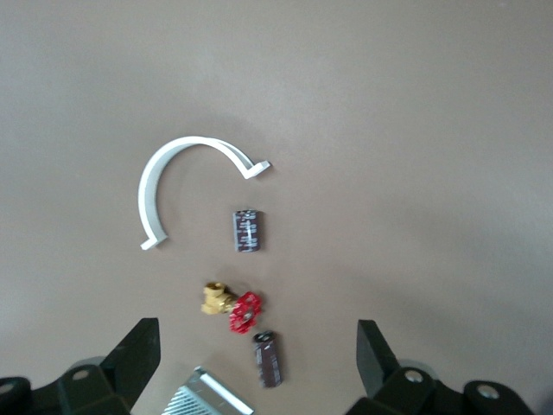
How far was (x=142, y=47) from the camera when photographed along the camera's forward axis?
417 millimetres

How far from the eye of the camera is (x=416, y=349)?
38.2 cm

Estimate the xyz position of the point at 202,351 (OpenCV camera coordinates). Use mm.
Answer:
(-106, 194, 462)

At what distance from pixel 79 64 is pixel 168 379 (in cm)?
45.7

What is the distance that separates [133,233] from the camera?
1.519 feet

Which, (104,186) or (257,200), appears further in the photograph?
(104,186)

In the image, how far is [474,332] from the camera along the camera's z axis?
1.187ft

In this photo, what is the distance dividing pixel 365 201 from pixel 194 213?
214 millimetres

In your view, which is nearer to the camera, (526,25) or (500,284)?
(526,25)

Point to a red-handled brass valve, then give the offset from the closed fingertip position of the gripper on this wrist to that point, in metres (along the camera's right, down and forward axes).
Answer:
(235,309), offset (-0.040, 0.051, 0.223)

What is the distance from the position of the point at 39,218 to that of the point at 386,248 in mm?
504

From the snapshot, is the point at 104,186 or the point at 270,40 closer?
the point at 270,40

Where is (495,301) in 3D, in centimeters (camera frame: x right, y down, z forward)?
(22.9, 9.5, 35.2)

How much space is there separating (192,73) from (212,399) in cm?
41.6

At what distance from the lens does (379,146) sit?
1.180 ft

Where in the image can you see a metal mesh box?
(207, 395)

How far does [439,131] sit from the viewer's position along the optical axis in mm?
342

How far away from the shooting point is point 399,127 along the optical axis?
0.352 m

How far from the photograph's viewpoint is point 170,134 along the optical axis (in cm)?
42.5

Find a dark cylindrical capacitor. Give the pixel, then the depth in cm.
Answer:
[268,359], 40.7 cm
